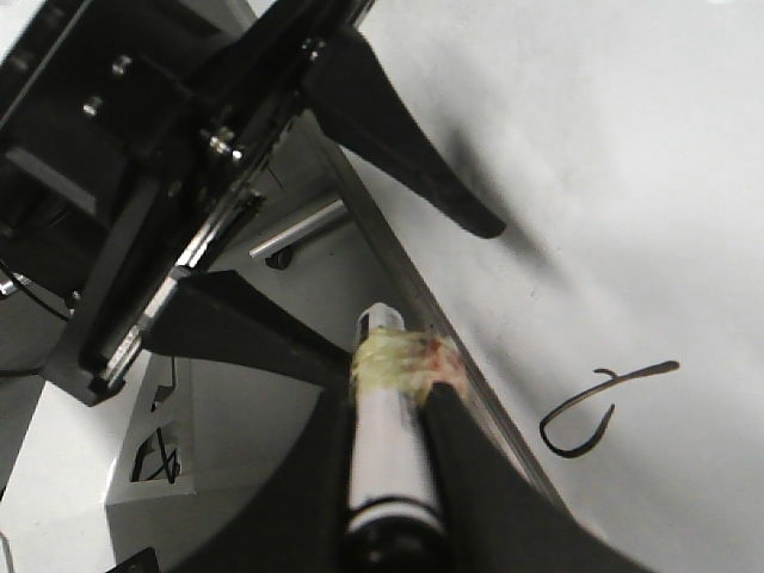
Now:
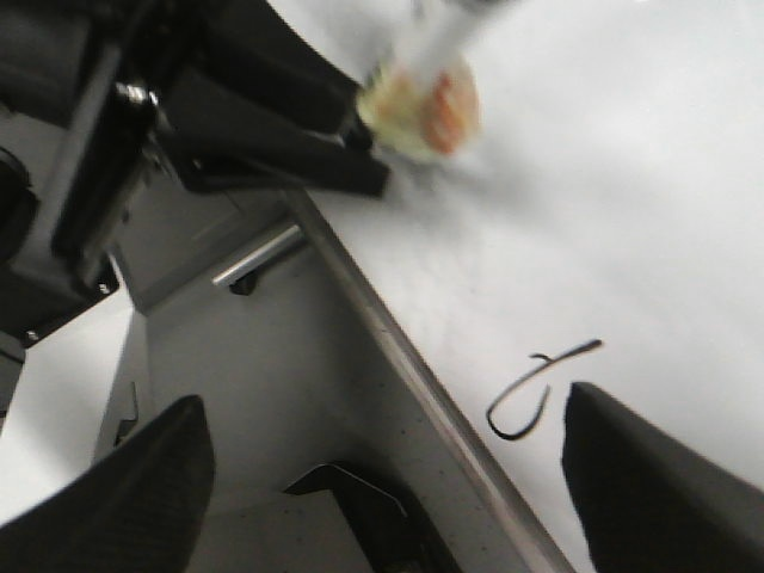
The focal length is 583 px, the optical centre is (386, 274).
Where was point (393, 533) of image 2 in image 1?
hidden
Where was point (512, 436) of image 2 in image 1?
[568, 452]
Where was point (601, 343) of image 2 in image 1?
[677, 365]
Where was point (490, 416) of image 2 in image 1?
[544, 428]
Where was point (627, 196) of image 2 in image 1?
[726, 205]
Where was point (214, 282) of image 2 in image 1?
[251, 254]
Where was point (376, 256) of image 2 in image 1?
[428, 247]
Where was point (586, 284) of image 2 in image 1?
[667, 299]
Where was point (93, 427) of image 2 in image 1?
[130, 397]
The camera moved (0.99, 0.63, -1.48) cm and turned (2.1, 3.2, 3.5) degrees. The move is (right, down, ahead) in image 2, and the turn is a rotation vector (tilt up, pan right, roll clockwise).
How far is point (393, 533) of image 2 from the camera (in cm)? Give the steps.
Same point in image 1: hidden, so can't triangulate
Depth by eye ≈ 103.6 cm
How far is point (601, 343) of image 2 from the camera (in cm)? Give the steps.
Same point in image 1: (677, 365)
Lens distortion: small
Without the rotation = (677, 365) rotated by (-2.1, -3.2, -3.5) degrees = (644, 368)
Disparity in x = 644 - 601 = 43 px
Pixels from centre = 644 - 386 = 258 px
Depth = (focal length × move right - pixels from centre × move ahead) / disparity = (583 × 0.99 - 258 × (-1.48)) / 43 = (577.17 - (-381.84)) / 43 = 959.01 / 43 = 22.3 cm
